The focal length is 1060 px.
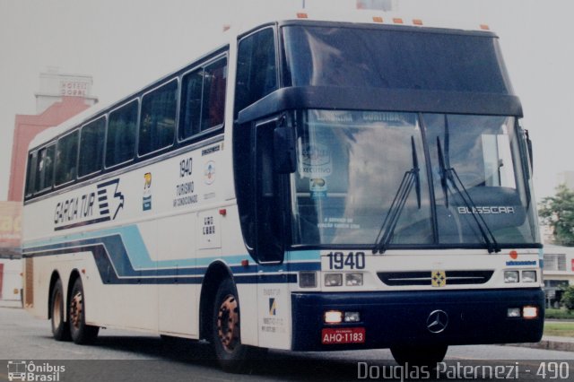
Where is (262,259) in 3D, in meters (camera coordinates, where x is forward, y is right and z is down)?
(11.21, -0.26, 0.73)

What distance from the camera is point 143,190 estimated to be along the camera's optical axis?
1528 cm

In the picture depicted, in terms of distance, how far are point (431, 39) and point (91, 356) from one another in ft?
23.8

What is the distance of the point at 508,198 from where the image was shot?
36.1ft

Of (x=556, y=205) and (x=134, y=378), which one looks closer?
(x=134, y=378)

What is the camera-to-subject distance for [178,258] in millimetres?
13906

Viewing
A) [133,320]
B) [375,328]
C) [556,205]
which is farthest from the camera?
[556,205]

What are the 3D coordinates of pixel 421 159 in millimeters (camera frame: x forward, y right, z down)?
(10797, 1379, -325)

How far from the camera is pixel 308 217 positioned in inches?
412

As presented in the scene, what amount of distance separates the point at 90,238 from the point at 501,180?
351 inches

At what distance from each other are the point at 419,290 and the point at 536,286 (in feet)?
4.53

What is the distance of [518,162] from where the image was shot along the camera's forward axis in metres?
11.2

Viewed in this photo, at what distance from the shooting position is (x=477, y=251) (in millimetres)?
10781

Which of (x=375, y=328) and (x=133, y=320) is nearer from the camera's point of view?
(x=375, y=328)

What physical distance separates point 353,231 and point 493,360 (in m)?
5.09

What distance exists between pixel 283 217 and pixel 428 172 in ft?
5.08

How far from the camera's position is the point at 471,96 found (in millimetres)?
11227

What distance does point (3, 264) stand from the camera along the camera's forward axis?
77.9m

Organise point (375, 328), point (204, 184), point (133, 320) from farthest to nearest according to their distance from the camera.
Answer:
point (133, 320)
point (204, 184)
point (375, 328)

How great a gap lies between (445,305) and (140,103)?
6.84 m

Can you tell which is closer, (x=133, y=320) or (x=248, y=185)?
(x=248, y=185)

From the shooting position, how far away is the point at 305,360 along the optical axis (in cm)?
1454

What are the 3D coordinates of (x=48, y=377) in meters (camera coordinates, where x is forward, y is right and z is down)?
(12.15, -2.74, 2.14)
